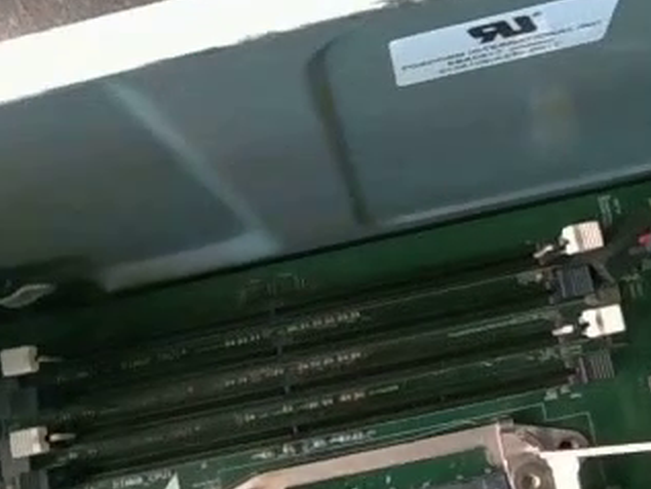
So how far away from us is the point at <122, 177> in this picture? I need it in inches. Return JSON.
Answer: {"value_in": 5.6}
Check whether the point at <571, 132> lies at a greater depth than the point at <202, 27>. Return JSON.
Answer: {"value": true}
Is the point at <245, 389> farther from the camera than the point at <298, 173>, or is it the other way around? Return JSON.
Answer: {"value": "point at <245, 389>"}
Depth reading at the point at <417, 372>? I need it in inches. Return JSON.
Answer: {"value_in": 8.1}
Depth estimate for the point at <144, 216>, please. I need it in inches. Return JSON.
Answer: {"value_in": 6.7}
